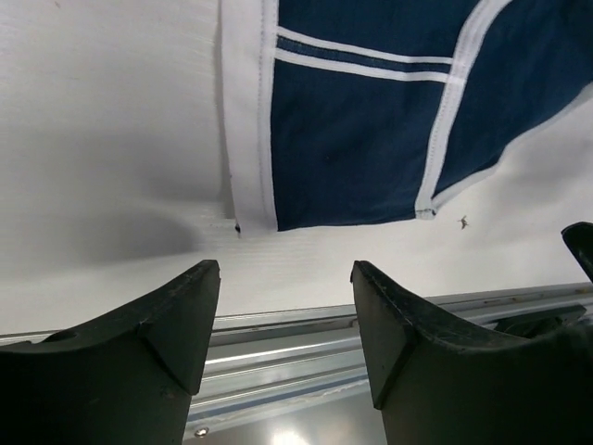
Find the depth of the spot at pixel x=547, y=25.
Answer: 16.7 cm
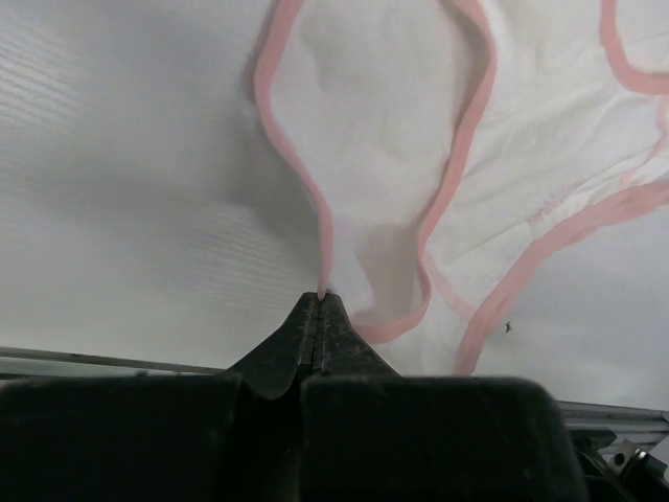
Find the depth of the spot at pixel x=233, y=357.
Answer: 22.0 cm
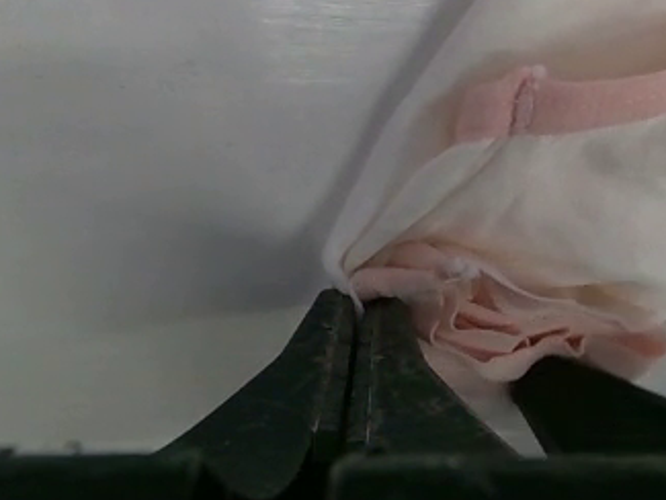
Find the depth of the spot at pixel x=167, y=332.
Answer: 14.9 cm
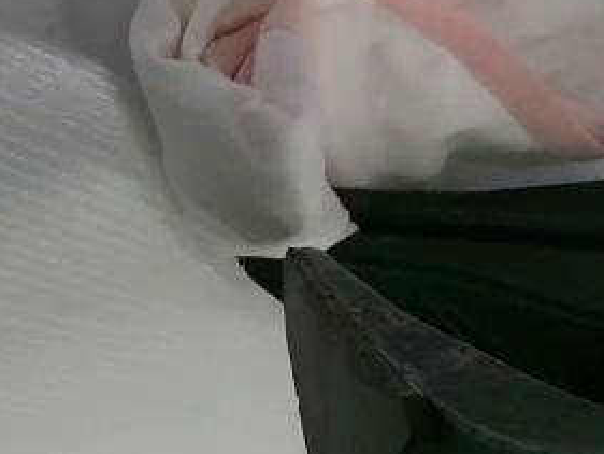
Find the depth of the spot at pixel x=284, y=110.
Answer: 13.8 cm
